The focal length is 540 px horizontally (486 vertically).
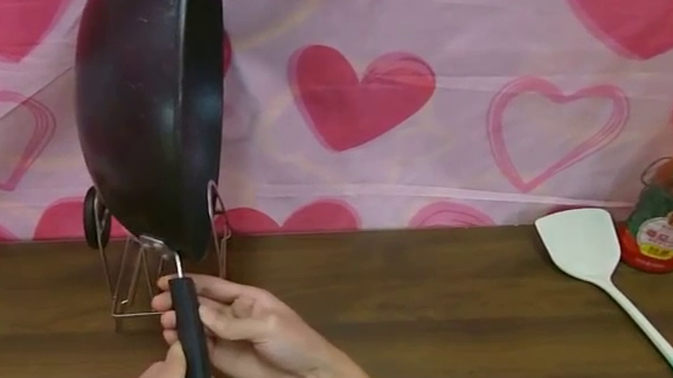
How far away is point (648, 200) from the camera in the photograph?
63.2 cm

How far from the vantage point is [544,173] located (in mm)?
683

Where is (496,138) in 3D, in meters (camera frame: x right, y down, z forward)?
(0.181, -0.063, 0.649)

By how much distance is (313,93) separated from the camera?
0.620 metres

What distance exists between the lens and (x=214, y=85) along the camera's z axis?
1.873 ft

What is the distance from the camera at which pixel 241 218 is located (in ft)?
2.198

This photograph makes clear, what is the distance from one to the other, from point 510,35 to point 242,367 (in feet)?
1.436

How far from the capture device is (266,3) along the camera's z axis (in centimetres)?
55.7

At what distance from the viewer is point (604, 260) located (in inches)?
25.57

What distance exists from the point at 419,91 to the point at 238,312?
342mm

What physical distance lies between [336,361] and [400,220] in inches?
13.05

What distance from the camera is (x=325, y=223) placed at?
2.277 feet

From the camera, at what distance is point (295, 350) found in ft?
1.267

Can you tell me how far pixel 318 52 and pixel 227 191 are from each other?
0.214m

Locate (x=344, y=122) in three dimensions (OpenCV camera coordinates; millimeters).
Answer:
(8, -84, 637)

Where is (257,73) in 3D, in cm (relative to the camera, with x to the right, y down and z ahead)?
(-8.8, -14.0, 60.7)

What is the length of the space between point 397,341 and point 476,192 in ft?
0.819

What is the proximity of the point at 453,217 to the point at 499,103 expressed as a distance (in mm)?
176

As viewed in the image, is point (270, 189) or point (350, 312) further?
point (270, 189)
